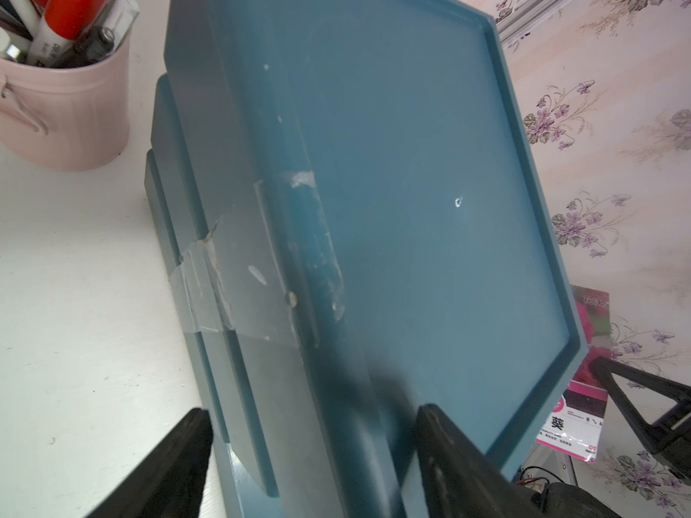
The scene depth at the spot at <83, 203> is 21.4 centimetres.
The nearer to the camera, of the spot at <106, 64> and the spot at <574, 81>, is the spot at <106, 64>.
Along the optical axis, the spot at <31, 498> lies beyond the spot at <322, 41> by 7.3 centimetres.
The distance from the camera to the spot at <98, 154> is 21.0 centimetres.
